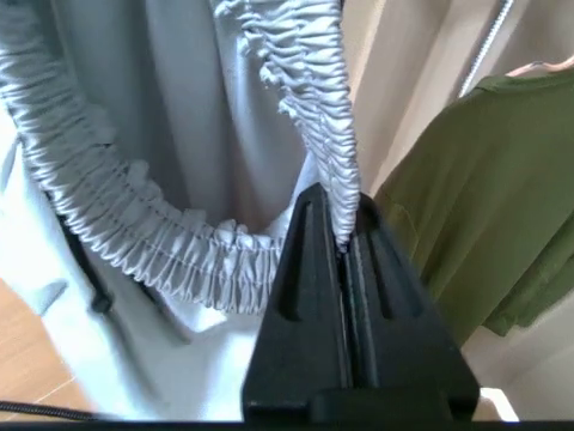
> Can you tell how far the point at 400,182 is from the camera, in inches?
18.1 in
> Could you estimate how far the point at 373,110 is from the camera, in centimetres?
86.1 cm
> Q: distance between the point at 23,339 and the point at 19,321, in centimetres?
5.7 cm
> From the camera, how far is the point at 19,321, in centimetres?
109.2 cm
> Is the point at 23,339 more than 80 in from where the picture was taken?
no
